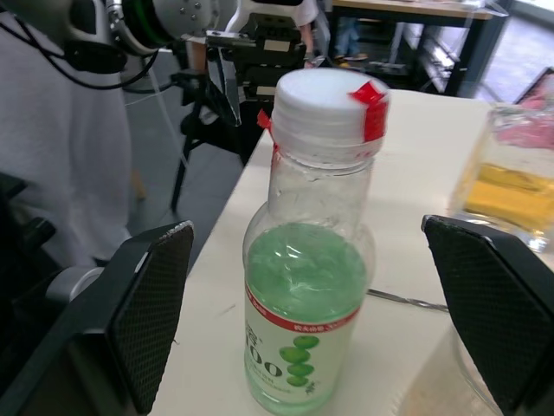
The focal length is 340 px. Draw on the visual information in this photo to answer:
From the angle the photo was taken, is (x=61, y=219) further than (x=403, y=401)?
Yes

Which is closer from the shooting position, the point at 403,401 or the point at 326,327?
the point at 326,327

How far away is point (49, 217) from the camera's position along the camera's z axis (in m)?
0.74

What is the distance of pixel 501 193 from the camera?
12.75 inches

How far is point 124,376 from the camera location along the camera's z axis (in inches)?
2.39

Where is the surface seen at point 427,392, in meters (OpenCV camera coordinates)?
(0.078, 0.098, 0.176)

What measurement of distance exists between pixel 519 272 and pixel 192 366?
0.21 meters

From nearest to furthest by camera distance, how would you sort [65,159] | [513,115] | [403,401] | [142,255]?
[142,255], [403,401], [513,115], [65,159]

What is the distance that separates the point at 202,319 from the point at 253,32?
223 mm

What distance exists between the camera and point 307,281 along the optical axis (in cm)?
14.3

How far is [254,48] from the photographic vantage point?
0.27 m

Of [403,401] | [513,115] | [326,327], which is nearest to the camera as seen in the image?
[326,327]

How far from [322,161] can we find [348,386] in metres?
0.17

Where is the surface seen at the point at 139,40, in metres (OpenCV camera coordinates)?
(-0.123, -0.146, 0.301)

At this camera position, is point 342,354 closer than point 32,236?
Yes

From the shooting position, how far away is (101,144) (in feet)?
2.75

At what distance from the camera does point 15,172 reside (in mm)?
626

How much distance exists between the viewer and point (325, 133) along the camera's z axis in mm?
105

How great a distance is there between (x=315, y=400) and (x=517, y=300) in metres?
0.17

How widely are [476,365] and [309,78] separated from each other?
0.10 metres

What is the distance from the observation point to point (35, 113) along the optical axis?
622mm

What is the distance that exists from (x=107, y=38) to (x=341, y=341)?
0.998 ft

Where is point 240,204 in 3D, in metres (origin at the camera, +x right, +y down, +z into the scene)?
(-0.038, 0.001, 0.348)
